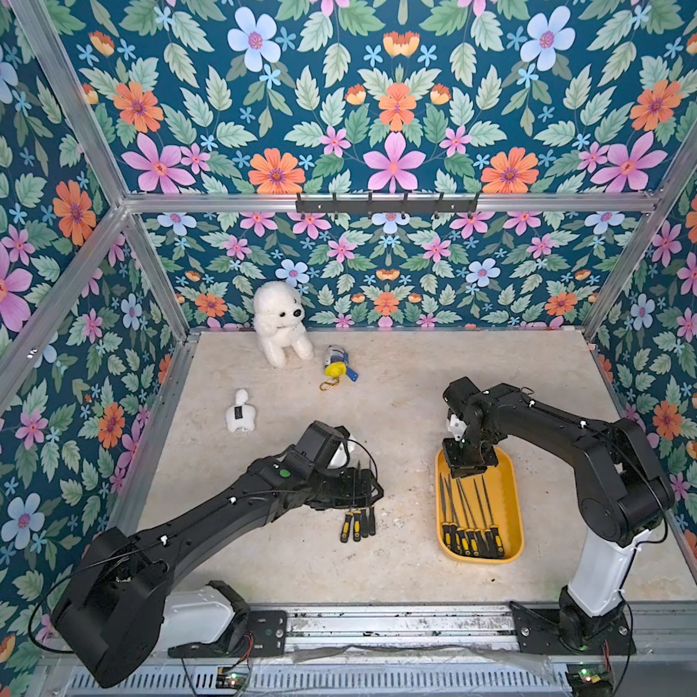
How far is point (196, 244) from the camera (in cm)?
105.1
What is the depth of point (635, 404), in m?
1.073
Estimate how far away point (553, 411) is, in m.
0.617
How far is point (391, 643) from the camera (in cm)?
74.5
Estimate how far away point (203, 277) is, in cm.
113.0
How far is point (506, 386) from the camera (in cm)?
73.5
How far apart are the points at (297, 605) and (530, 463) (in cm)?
57.8
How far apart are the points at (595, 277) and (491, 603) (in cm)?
85.3
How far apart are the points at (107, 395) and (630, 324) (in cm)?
127.2
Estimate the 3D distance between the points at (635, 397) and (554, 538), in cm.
45.8
